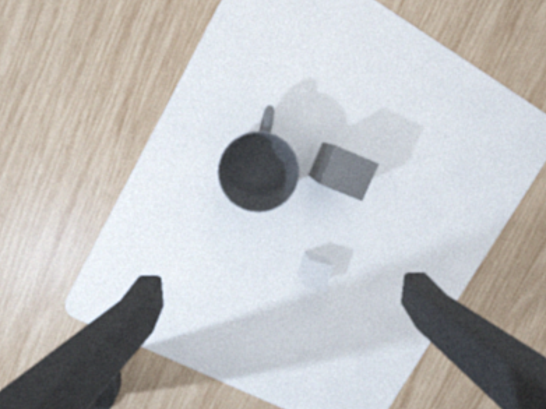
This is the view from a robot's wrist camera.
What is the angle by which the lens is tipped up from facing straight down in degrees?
13
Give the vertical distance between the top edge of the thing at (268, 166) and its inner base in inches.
2.5
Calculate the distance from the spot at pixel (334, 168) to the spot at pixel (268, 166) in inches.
3.5
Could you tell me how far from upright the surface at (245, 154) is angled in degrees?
90
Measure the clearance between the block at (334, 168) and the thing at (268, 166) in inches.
0.9
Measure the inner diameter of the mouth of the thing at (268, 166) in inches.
3.1
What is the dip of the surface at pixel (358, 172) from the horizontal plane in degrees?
0
